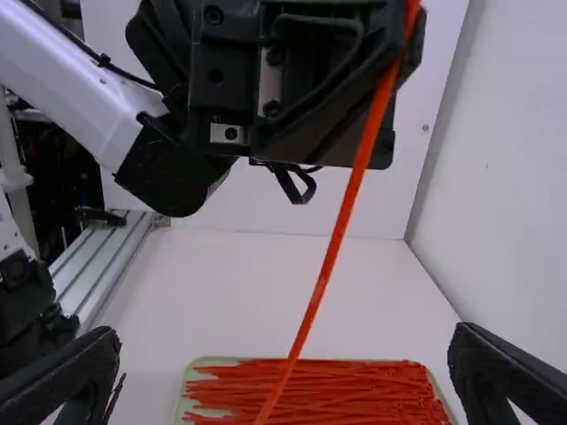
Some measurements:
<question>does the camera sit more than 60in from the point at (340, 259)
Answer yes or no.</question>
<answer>no</answer>
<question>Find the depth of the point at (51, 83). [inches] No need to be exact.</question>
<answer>9</answer>
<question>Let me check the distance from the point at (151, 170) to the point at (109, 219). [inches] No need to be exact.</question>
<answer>24</answer>
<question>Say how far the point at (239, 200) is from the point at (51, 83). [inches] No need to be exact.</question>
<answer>25</answer>
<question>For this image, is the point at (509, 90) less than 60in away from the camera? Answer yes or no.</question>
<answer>yes</answer>
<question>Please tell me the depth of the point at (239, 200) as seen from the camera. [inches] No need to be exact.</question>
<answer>34</answer>
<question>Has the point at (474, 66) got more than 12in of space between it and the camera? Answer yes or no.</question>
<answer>yes</answer>
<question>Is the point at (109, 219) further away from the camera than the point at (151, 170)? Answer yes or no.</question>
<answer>yes</answer>
